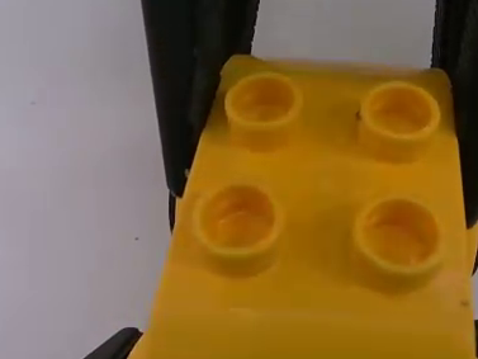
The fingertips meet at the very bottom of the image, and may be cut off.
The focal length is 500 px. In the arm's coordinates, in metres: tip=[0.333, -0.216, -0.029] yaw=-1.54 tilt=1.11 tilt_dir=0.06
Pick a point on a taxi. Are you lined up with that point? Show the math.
Taxi: pixel (330, 275)
Where the gripper would land if it went straight down: (303, 353)
Offset right in the picture ≈ 0.006 m
Offset up in the picture ≈ -0.006 m (measured in the arm's xy plane; from this camera angle, the point appears above the landing spot)
Picture right, in the arm's axes = (cos(yaw), sin(yaw)) = (cos(-1.54), sin(-1.54)) = (0.031, -1.000)
Picture up, in the arm's axes = (-sin(yaw), cos(yaw)) = (1.000, 0.031)
Move = offset right · picture right + offset up · picture up = 0.006 · (0.031, -1.000) + (-0.006) · (1.000, 0.031) = (-0.006, -0.006) m
Target = tip + move = (0.333, -0.216) + (-0.006, -0.006) = (0.327, -0.222) m
Length of the move = √((-0.006)² + (-0.006)²) = 0.008 m
Lined up (within 0.02 m)? 0.008 < 0.02, so yes
